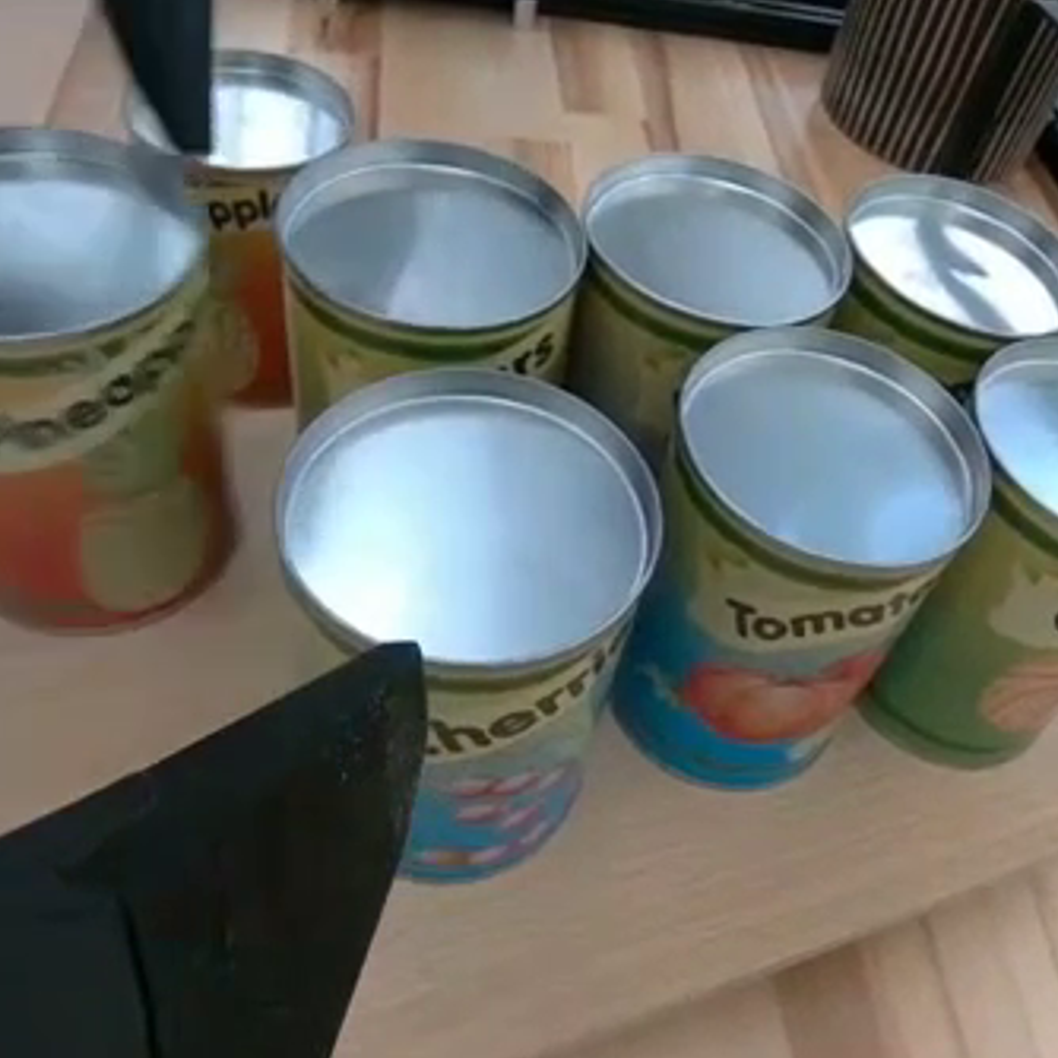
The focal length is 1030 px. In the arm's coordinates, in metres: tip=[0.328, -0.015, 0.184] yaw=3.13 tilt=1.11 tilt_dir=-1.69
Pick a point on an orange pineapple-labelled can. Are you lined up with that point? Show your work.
Orange pineapple-labelled can: pixel (20, 372)
Where the gripper would land if it went straight down: (664, 894)
Offset right in the picture ~ -0.127 m
Offset up in the picture ~ 0.091 m
Picture right, in the arm's axes = (cos(yaw), sin(yaw)) = (cos(3.13), sin(3.13)) = (-1.000, 0.012)
Picture up, in the arm's axes = (-sin(yaw), cos(yaw)) = (-0.012, -1.000)
Move = offset right * picture right + offset up * picture up = -0.127 * (-1.000, 0.012) + 0.091 * (-0.012, -1.000) = (0.126, -0.093) m
New position = tip + move = (0.328, -0.015) + (0.126, -0.093) = (0.454, -0.108) m
Length of the move = sqrt(0.126**2 + (-0.093)**2) = 0.157 m
Lined up (within 0.02 m)? 0.157 >= 0.02, so no
